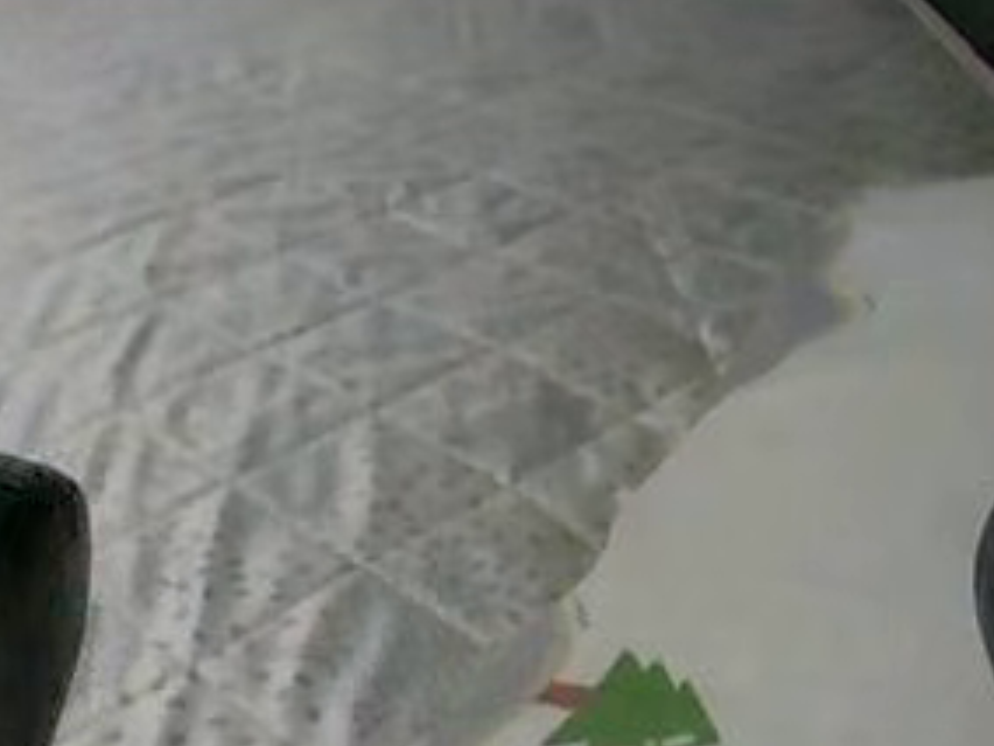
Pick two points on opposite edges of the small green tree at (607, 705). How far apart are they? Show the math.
Actual size ≈ 4.6 cm
Opposite edges: (547, 705), (705, 705)
Apparent size = 705 − 547 = 158 px
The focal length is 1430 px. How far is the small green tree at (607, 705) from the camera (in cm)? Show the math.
Distance = focal length × actual size ÷ apparent size = 1430 × 4.6 ÷ 158 = 41.6 cm
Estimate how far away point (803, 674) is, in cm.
39.4
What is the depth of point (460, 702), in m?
0.592
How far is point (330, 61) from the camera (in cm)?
122.8
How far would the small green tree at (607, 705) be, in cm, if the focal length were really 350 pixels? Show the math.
Distance = focal length × actual size ÷ apparent size = 350 × 4.6 ÷ 158 = 10.2 cm
